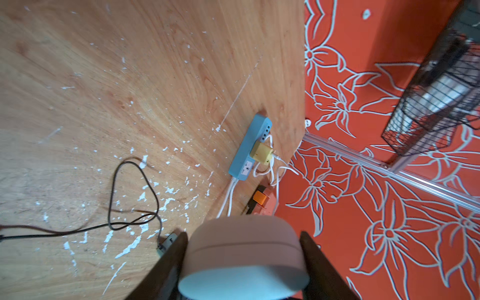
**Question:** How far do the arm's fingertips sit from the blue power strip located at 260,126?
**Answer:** ~327 mm.

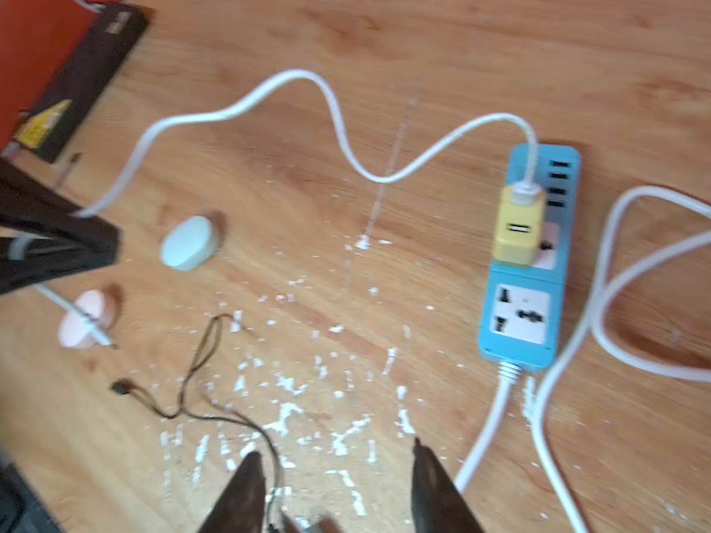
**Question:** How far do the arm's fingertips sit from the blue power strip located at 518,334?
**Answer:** ~217 mm.

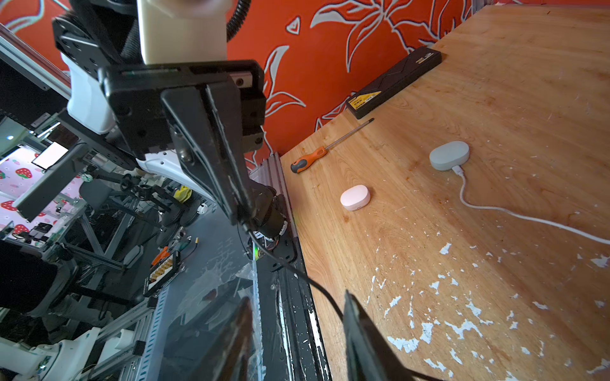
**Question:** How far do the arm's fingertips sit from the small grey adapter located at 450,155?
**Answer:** ~402 mm.

